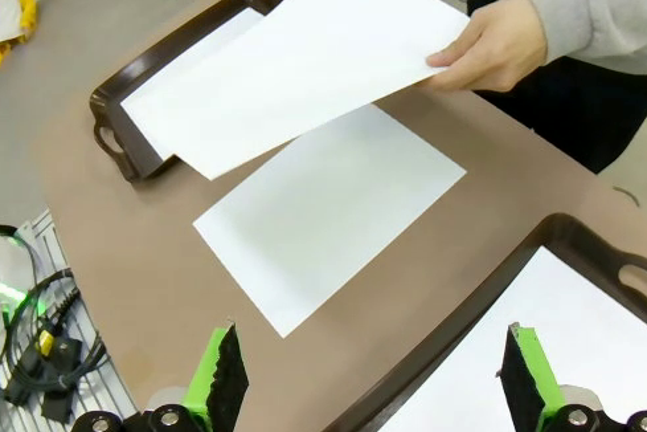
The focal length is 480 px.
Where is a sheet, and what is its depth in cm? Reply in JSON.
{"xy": [335, 196], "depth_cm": 59.1}
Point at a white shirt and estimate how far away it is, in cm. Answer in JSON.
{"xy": [5, 9], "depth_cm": 271.7}
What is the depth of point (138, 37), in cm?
248.6
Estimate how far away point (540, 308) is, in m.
0.47
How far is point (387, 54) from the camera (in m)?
0.43
